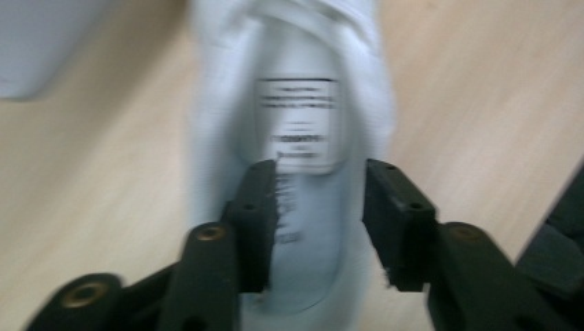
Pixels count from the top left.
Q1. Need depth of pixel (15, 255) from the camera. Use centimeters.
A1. 20

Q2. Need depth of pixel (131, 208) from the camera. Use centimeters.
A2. 20

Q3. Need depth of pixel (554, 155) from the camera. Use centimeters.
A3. 21

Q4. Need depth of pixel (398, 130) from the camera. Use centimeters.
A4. 21

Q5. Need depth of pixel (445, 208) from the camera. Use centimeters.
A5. 21

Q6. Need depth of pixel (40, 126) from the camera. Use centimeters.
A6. 20

